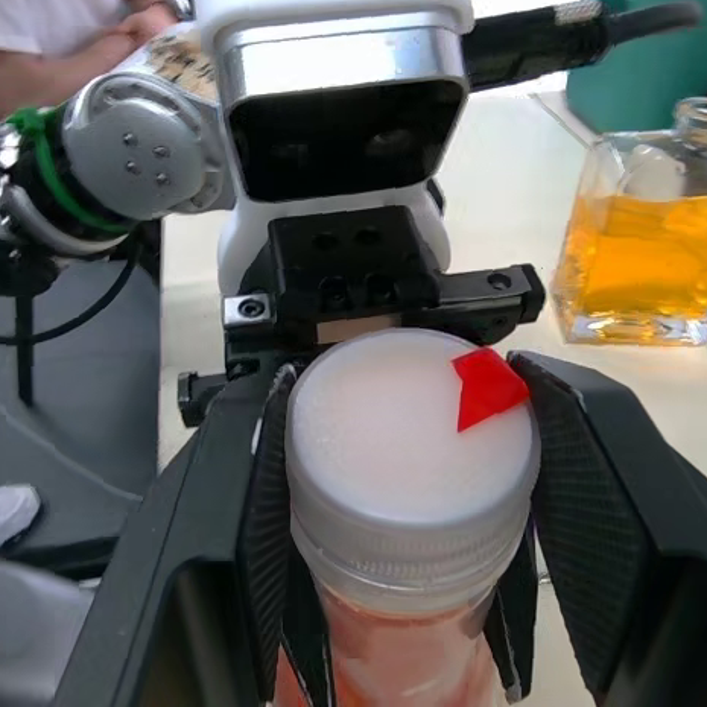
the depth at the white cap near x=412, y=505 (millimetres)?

77 millimetres

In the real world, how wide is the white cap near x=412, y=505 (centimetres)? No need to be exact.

3 centimetres

